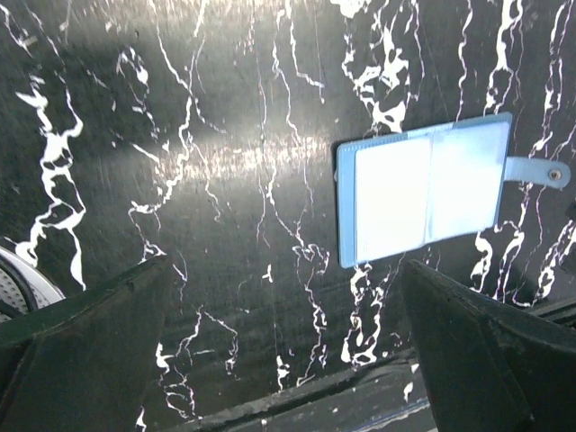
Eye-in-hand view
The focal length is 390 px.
### How far are you from the grey-blue strap? Measure from the fingertips. In mm, please. Number only.
288

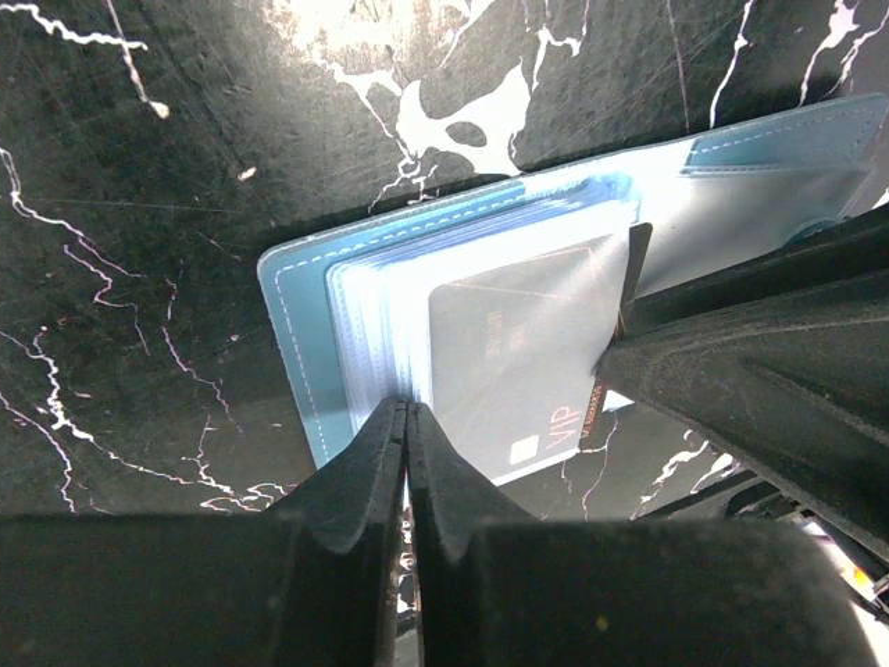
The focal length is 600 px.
### How far are you from the grey credit card? Measure from the fingertips. In mm, please. Number only.
38

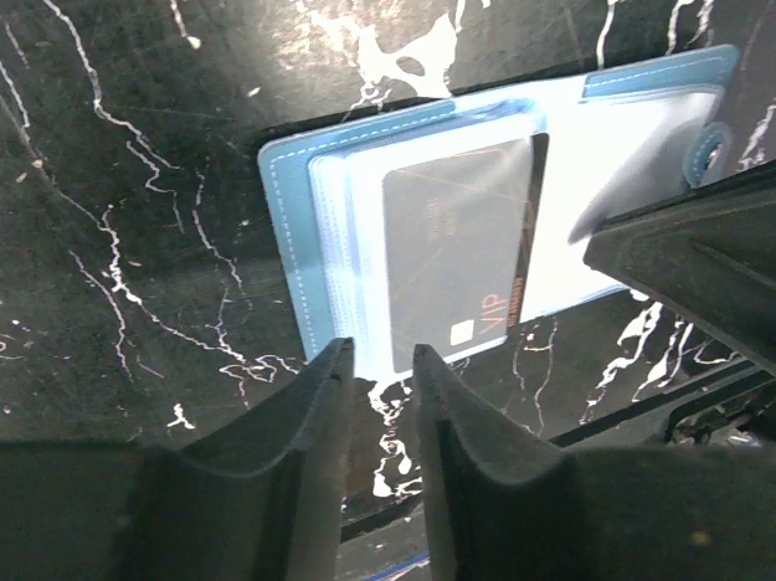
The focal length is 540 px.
### How far are you from the grey credit card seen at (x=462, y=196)? Measure from the fingertips. In mm, please. Number only.
59

